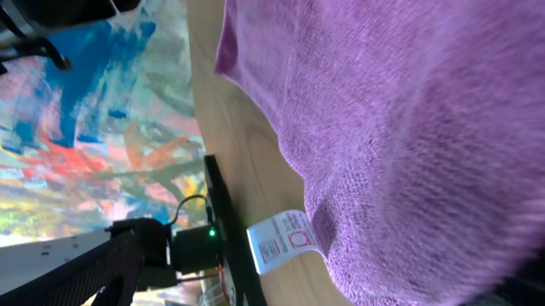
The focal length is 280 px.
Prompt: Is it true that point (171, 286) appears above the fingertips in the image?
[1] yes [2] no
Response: [2] no

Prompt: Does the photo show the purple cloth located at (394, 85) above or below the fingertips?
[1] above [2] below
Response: [1] above

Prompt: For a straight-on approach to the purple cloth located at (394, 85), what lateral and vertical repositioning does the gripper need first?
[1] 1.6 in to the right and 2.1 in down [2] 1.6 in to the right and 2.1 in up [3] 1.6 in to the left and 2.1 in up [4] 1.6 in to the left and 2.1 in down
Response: [2] 1.6 in to the right and 2.1 in up

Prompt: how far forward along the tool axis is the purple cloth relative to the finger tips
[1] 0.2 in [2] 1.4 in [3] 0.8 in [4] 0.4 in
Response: [3] 0.8 in

